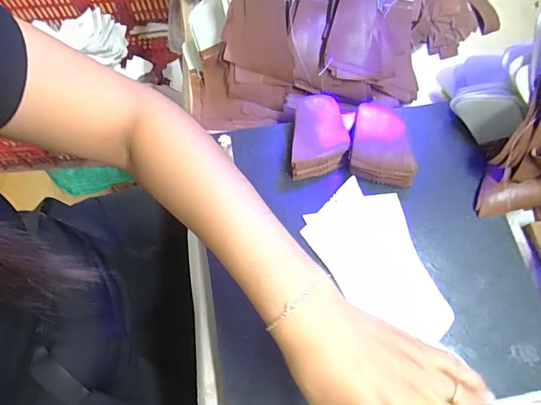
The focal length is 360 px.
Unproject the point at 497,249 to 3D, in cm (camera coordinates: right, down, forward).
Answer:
(22.5, 4.7, 37.0)

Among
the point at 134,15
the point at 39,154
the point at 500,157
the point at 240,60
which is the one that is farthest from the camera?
the point at 134,15

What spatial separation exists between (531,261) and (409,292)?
142mm

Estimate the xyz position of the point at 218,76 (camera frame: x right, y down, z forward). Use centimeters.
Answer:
(-6.3, -15.0, 44.0)

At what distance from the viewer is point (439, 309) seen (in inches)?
13.52

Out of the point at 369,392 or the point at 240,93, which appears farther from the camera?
the point at 240,93

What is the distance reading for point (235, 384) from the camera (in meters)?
0.315

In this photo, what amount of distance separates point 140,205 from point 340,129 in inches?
13.41

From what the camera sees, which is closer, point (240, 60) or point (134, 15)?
point (240, 60)

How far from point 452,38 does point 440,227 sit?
0.261 m

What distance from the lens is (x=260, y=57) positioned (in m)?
0.409

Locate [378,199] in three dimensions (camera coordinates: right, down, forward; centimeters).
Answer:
(11.2, -0.3, 38.2)

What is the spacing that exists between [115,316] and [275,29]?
1.217ft

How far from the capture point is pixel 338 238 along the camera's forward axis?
1.215 ft

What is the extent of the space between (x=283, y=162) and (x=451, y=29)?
29.0cm

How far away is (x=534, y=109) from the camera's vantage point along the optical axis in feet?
1.135

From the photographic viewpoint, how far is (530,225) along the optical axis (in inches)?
15.30

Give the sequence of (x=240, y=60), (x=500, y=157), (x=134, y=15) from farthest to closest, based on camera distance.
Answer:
(x=134, y=15) → (x=240, y=60) → (x=500, y=157)

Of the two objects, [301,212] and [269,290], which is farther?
[301,212]

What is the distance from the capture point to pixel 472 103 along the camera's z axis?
37.9 centimetres

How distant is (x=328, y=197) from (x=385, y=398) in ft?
0.699

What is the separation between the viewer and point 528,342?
0.334 meters

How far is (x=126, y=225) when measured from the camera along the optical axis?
538 mm
